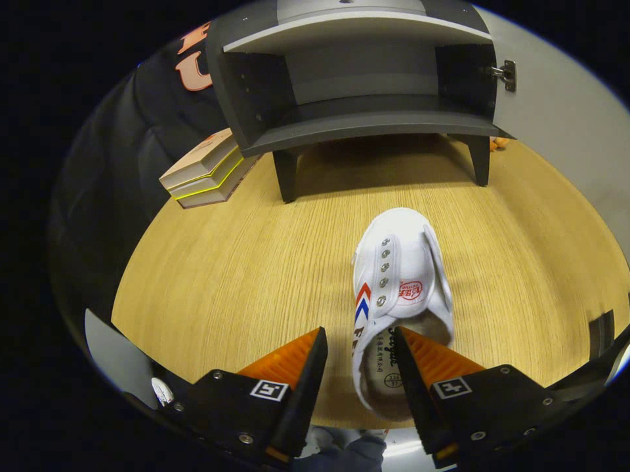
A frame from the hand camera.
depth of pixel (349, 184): 13.0 in
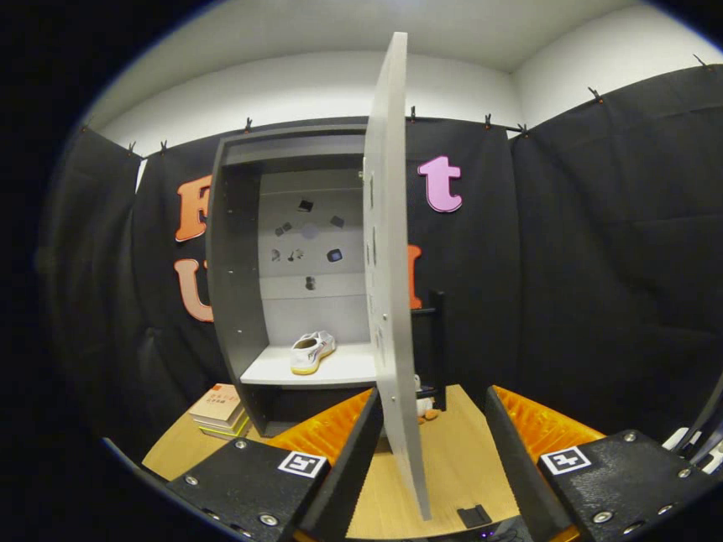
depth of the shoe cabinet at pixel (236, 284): 26.4 in
